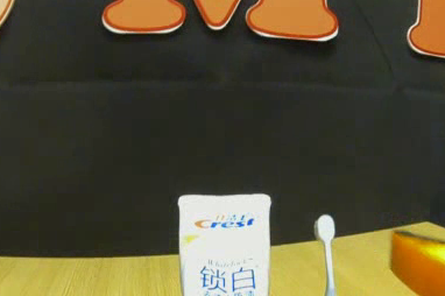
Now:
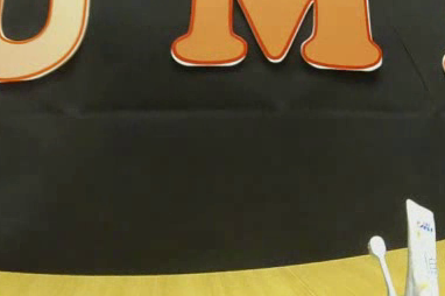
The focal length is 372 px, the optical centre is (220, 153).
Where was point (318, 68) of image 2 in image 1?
[265, 36]
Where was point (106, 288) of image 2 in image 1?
[39, 271]
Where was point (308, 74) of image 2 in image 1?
[253, 43]
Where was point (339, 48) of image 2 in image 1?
[289, 15]
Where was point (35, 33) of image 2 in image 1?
out of view
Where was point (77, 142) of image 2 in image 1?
[6, 117]
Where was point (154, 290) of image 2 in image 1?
[87, 274]
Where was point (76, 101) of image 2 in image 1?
[5, 74]
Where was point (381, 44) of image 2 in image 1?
[337, 13]
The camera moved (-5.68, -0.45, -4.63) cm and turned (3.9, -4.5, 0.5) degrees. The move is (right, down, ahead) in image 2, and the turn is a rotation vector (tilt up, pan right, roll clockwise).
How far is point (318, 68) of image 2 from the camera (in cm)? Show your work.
Same point in image 1: (265, 36)
Lens distortion: too large to triangulate
Depth ≈ 63.4 cm
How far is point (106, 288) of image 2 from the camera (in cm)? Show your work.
Same point in image 1: (39, 271)
Lens distortion: too large to triangulate
Depth ≈ 58.4 cm
